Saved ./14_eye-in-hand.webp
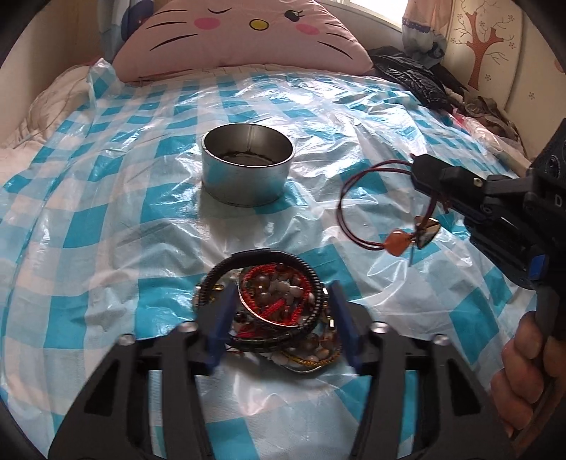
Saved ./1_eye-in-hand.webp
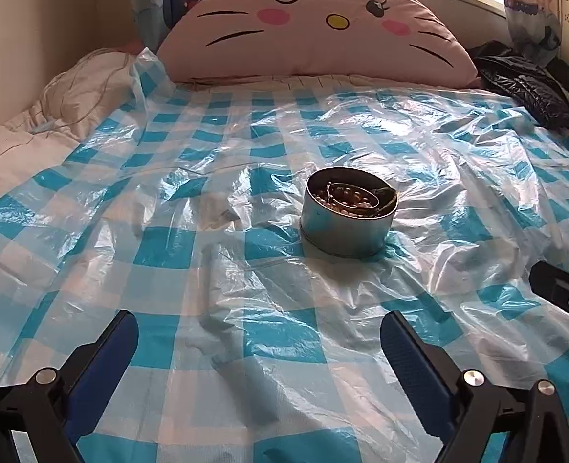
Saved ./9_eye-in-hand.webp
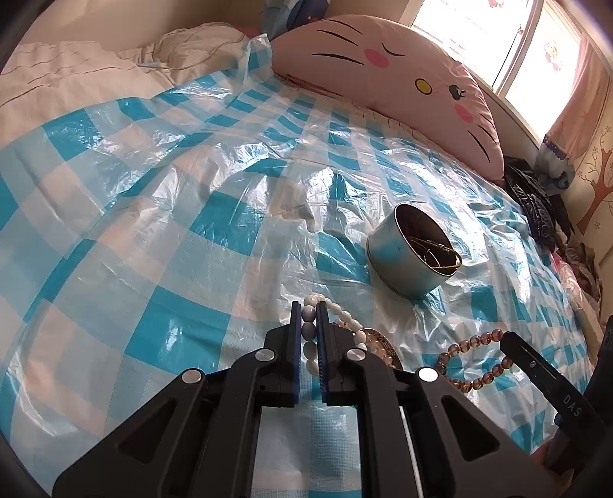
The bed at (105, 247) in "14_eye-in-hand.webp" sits sixteen centimetres from the camera.
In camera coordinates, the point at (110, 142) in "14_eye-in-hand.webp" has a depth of twenty-seven centimetres.
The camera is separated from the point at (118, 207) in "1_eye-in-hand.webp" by thirty-one centimetres.
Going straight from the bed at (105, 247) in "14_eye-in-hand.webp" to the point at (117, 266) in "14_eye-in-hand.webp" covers three centimetres.
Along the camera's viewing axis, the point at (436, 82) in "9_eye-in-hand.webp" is sixty centimetres out.
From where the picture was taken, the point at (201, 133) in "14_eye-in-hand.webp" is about twenty-nine centimetres away.
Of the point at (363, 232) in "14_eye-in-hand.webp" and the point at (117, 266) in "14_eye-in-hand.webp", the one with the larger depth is the point at (363, 232) in "14_eye-in-hand.webp".
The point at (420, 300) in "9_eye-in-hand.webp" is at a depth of twenty-three centimetres.
